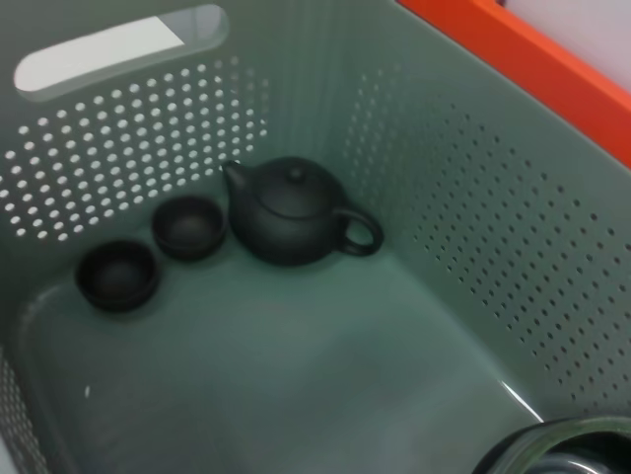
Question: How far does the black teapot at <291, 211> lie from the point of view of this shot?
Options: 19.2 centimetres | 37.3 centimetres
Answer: 37.3 centimetres

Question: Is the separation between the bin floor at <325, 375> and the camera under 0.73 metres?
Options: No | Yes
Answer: Yes

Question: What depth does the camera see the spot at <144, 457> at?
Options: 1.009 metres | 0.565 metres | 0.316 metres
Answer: 0.316 metres

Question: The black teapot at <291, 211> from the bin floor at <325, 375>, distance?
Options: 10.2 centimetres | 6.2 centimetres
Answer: 10.2 centimetres

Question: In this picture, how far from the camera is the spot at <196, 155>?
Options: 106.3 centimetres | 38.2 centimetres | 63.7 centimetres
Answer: 38.2 centimetres

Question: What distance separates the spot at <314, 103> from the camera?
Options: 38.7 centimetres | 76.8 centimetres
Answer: 38.7 centimetres

